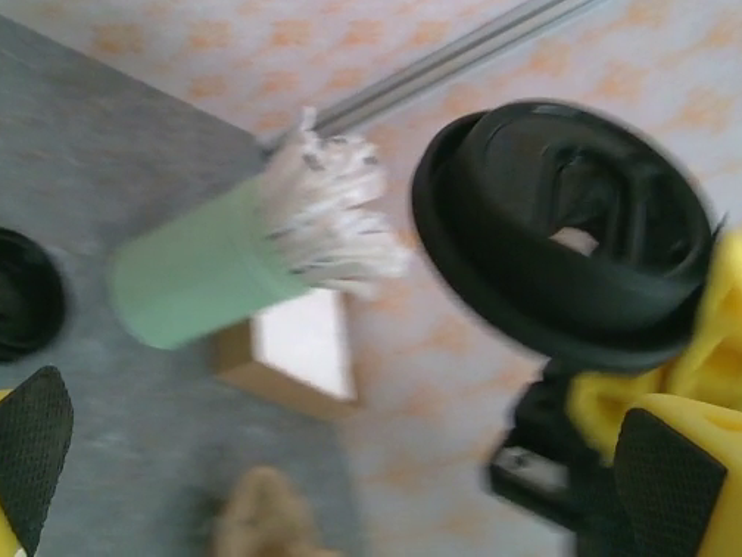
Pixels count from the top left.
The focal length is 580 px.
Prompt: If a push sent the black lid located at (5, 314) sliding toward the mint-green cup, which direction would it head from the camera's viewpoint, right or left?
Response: right

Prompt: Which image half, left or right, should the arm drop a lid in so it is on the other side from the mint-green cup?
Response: right

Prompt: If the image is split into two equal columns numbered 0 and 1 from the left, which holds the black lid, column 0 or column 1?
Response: column 0

